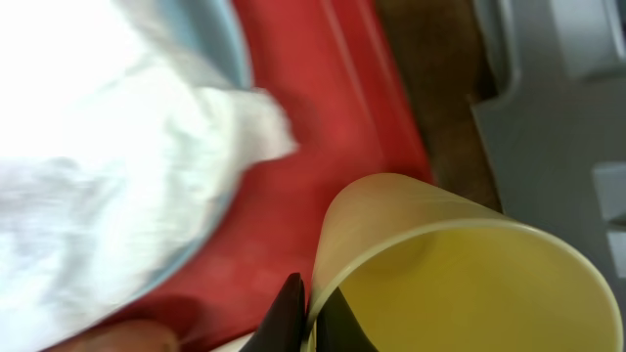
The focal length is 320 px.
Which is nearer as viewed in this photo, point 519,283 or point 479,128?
point 519,283

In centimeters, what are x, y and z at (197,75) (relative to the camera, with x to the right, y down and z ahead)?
(-3.9, -3.4, 10.6)

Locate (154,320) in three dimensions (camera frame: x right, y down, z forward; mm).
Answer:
(-77, 69, 151)

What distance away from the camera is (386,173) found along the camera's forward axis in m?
0.168

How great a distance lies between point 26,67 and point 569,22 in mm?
187

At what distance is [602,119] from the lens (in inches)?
4.79

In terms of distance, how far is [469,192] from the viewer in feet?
0.599

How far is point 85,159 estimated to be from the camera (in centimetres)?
10.3

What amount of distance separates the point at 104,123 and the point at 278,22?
0.091m

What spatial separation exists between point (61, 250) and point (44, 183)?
0.023 m

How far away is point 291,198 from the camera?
0.160 meters

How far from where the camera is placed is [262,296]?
6.34 inches

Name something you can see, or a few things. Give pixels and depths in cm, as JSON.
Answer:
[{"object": "napkin", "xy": [98, 167], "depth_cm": 10.4}, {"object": "plate", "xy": [224, 49], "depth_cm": 13.0}, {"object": "cup", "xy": [469, 284], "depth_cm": 11.9}]

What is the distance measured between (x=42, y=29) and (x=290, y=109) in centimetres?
9.4

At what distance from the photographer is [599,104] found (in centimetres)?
12.1

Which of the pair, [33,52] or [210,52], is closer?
[33,52]

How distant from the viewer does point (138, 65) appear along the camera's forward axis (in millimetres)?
96

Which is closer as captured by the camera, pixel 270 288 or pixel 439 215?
pixel 439 215
